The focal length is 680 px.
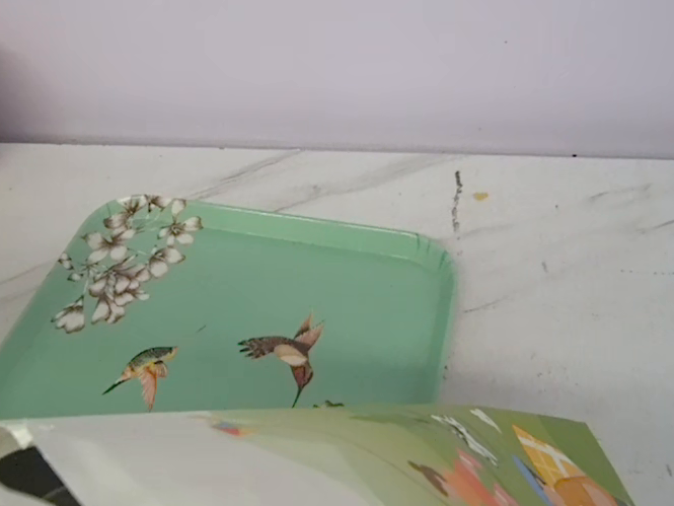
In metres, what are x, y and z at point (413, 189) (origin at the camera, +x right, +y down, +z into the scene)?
(0.059, -0.049, 0.589)

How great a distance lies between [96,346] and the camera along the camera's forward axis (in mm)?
479

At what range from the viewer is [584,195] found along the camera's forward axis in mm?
576

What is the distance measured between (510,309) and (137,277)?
28.1 cm

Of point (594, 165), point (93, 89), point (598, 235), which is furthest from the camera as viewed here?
point (93, 89)

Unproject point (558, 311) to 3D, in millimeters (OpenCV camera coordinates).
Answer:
(150, 39, 496)

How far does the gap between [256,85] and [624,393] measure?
0.38 meters

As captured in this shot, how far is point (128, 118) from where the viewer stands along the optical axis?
66.9cm

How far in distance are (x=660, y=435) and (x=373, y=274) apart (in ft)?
0.68

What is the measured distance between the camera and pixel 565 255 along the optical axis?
0.53 m

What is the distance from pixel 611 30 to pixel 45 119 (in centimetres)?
52.6

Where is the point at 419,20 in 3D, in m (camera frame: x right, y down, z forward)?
(0.062, -0.175, 0.574)

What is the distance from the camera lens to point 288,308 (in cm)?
49.9

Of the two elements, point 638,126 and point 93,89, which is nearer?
point 638,126

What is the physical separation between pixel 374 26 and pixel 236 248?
0.21m

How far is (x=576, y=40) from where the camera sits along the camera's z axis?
0.57 metres

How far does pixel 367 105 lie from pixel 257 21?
0.392 feet

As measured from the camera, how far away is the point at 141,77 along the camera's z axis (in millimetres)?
638

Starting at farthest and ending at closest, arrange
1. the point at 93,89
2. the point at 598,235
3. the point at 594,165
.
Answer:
the point at 93,89
the point at 594,165
the point at 598,235

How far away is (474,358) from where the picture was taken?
1.546ft

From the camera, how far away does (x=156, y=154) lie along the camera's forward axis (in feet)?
2.11
